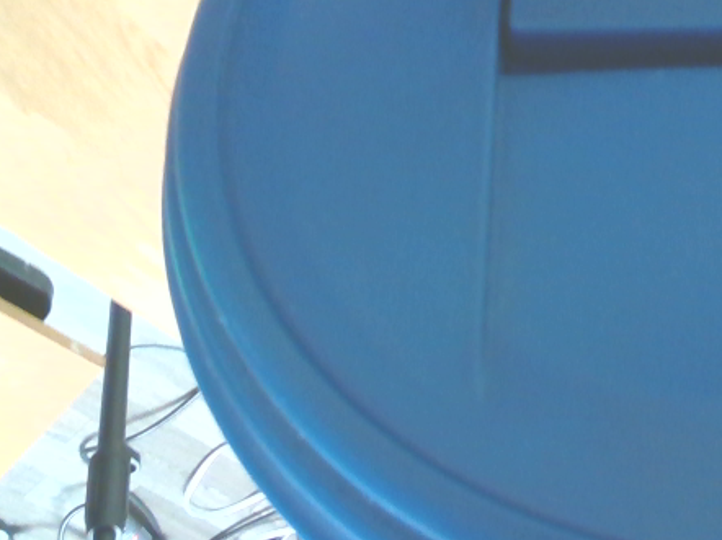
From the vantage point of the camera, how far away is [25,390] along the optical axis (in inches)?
24.06

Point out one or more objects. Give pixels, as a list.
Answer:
- blue lid (588, 208)

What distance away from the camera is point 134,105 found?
37.0 cm

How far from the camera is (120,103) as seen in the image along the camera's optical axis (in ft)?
1.210

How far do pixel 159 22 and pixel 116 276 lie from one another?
11.1 cm

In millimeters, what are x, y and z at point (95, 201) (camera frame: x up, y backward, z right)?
(26, -391, -102)

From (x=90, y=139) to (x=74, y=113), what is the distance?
0.012 m

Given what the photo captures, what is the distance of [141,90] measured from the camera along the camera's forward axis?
36.7 cm

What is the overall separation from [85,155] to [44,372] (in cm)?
26.4

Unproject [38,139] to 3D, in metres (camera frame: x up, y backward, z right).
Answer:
(0.048, -0.374, -0.118)

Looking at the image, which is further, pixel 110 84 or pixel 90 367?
pixel 90 367

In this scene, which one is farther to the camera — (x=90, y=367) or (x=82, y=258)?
(x=90, y=367)

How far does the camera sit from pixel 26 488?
1701 mm

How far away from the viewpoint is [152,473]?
1.716 metres

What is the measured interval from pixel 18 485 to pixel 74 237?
141.8 centimetres

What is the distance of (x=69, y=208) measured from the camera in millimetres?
392

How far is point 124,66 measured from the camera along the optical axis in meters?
0.361
